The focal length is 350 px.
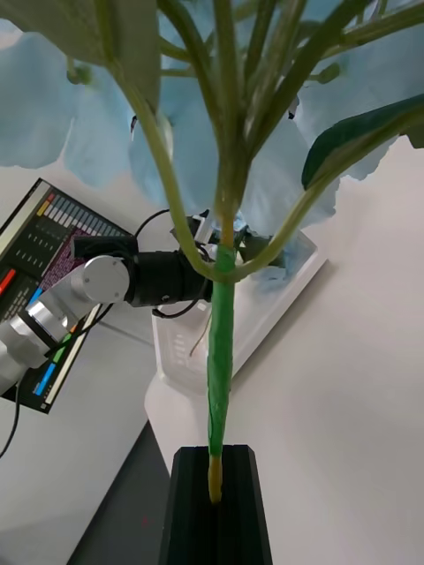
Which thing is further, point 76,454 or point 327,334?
point 76,454

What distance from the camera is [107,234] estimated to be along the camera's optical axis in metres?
2.054

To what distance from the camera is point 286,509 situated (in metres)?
0.418

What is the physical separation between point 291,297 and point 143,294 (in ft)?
0.779

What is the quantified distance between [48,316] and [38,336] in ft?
0.102

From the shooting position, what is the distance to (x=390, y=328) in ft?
1.376

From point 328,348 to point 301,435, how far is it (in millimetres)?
123

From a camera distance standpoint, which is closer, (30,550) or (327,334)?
(327,334)

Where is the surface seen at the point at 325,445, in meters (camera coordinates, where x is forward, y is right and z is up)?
(0.418, 0.143, -0.196)

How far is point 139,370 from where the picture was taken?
2.485m

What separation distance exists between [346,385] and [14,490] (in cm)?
264.1

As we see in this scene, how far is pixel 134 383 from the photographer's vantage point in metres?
2.486

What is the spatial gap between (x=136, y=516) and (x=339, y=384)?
87.98 inches

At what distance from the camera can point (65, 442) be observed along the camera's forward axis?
2350 millimetres

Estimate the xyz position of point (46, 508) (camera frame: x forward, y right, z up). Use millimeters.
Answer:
(2388, -1120, -1570)

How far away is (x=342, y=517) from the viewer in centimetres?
36.0

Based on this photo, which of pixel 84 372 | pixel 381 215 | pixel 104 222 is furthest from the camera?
pixel 84 372

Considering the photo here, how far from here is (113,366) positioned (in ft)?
7.854

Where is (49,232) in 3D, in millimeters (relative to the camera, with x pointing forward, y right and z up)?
(1897, -869, 281)

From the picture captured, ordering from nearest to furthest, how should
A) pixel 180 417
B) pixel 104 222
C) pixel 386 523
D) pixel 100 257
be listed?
pixel 386 523, pixel 100 257, pixel 180 417, pixel 104 222

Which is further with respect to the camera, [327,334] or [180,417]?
[180,417]

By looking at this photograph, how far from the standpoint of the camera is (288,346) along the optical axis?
0.559 m

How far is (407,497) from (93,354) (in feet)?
7.285
